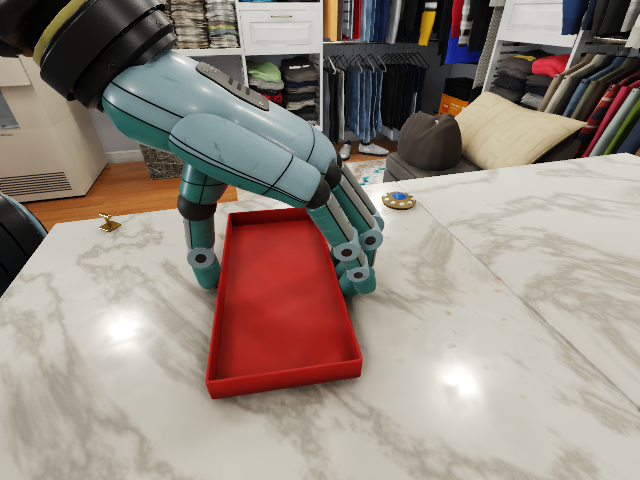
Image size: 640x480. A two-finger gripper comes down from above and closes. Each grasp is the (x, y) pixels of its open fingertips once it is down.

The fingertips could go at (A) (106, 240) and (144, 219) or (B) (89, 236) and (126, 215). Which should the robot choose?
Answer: B

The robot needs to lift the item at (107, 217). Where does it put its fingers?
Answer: [[93, 229], [125, 220]]

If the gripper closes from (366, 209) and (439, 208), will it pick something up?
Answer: No

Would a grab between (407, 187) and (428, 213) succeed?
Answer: No

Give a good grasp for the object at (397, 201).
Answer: [[387, 189], [406, 215]]

